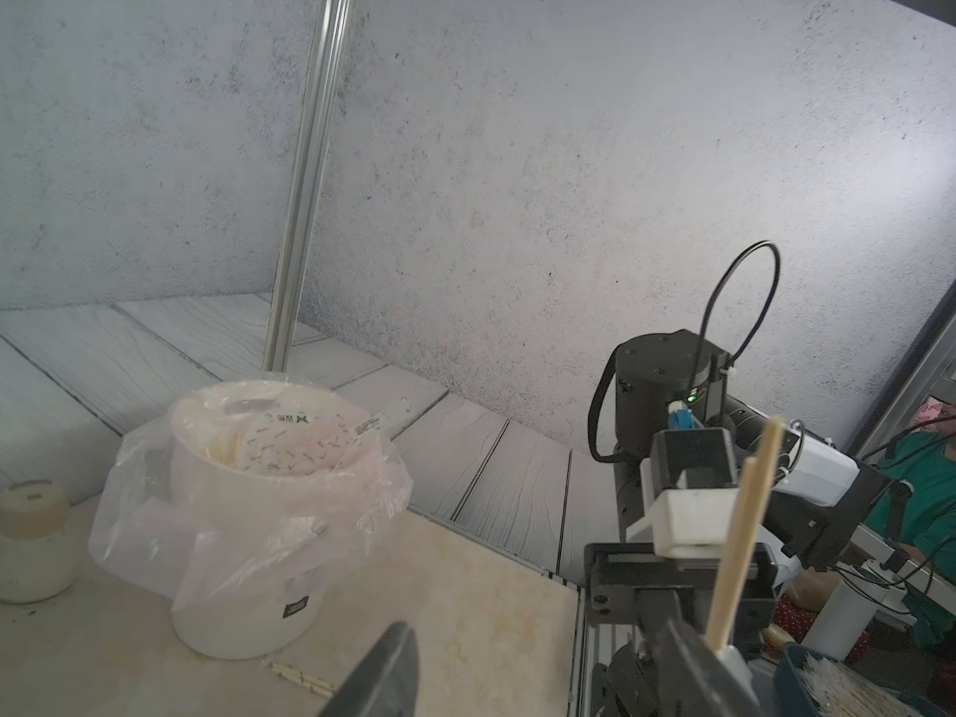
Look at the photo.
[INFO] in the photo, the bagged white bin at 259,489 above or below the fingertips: Above
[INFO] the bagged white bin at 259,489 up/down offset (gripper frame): 0.156 m down
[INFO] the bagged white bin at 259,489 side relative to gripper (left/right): Left
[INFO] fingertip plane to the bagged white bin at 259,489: 0.240 m
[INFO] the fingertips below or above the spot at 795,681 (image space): Above
